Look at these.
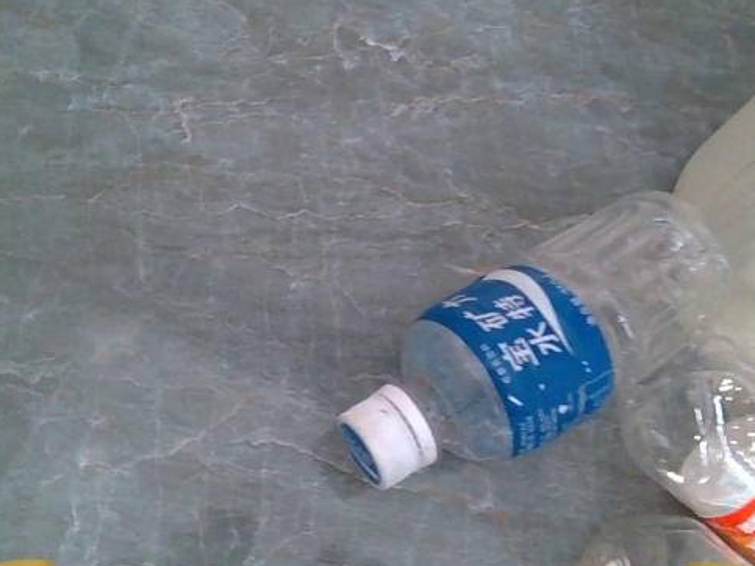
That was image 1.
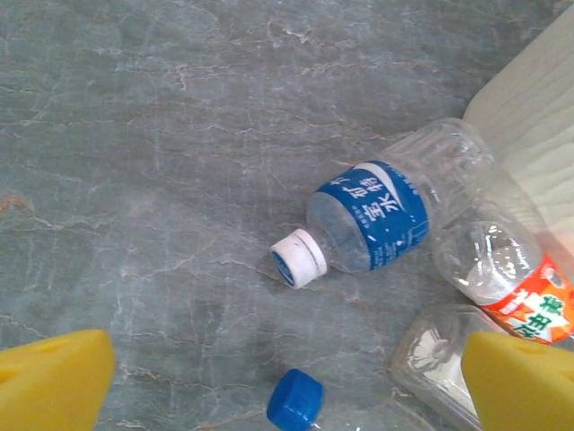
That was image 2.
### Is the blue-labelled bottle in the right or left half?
right

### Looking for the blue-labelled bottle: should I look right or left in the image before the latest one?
right

